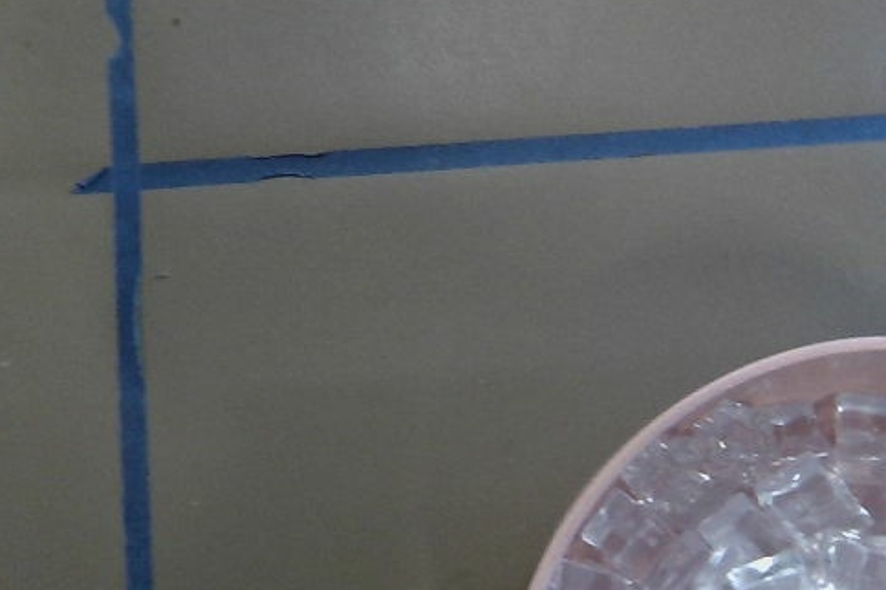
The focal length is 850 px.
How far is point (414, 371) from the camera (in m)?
0.314
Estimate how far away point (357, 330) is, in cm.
31.4
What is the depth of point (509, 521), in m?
0.312
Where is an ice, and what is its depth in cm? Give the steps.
Pixel: (806, 495)
Edges: (793, 529), (837, 477)
Apparent size = sqrt((837 - 793)^2 + (529 - 477)^2) = 68 px
True size ≈ 2.2 cm
Distance = focal length * true size / apparent size = 850 * 2.2 / 68 = 27.5 cm
